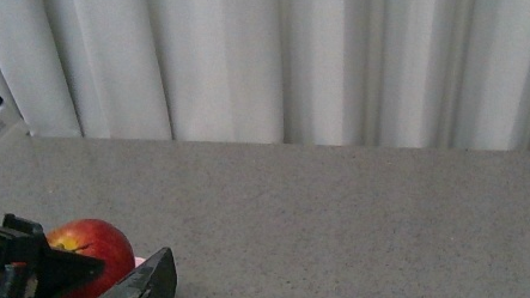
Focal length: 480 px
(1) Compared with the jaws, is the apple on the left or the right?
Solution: My answer: left.
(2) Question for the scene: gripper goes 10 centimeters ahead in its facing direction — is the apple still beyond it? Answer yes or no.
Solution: yes
